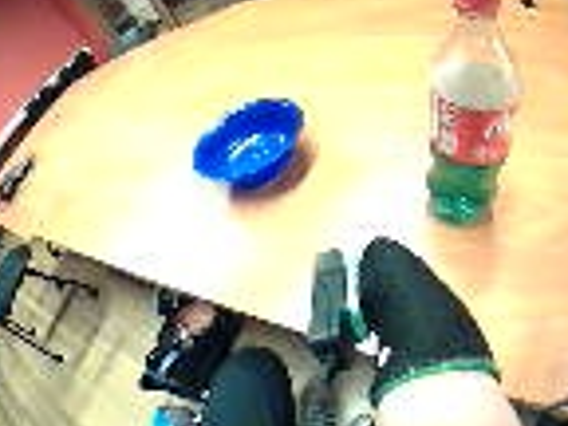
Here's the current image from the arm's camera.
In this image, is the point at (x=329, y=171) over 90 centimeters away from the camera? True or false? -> false
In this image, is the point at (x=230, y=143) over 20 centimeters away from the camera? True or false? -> true
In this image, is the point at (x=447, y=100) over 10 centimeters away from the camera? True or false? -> true
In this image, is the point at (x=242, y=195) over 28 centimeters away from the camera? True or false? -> true
